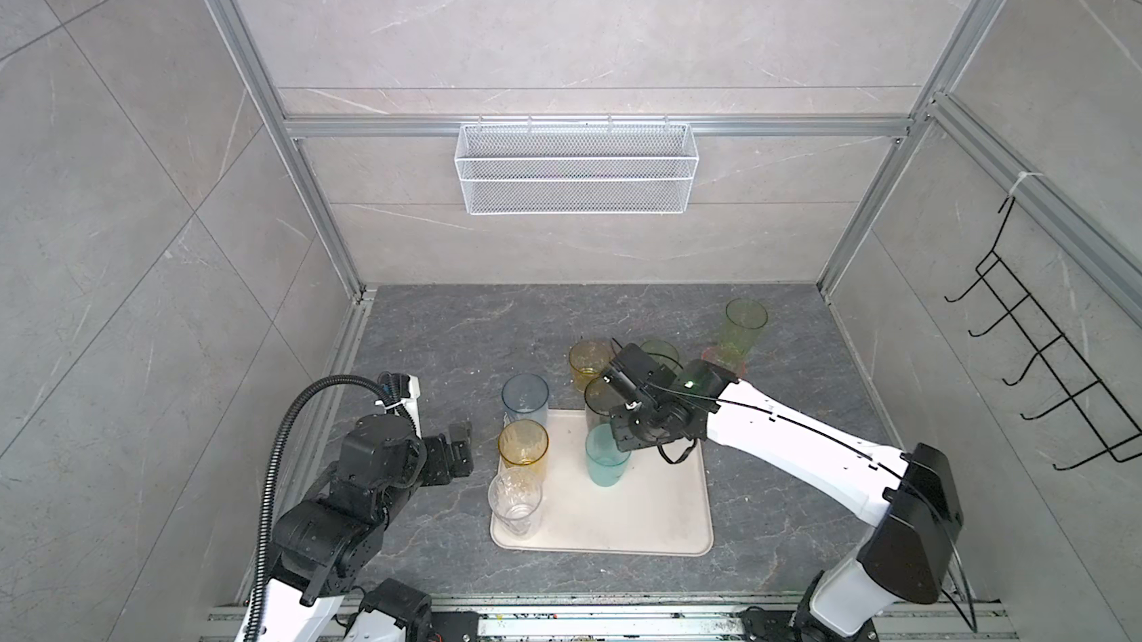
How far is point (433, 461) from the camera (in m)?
0.609
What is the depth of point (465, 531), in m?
0.858
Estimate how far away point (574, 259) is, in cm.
120.8
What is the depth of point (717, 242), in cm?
117.3
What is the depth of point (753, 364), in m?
1.086
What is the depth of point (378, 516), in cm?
48.8
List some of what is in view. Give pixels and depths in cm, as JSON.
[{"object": "short clear glass", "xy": [514, 491], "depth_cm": 84.9}, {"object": "tall blue glass", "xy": [526, 390], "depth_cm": 87.4}]
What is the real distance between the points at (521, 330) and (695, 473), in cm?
49.3
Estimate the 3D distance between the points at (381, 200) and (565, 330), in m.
0.499
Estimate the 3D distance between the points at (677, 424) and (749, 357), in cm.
61.0
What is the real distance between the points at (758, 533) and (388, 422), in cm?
67.2
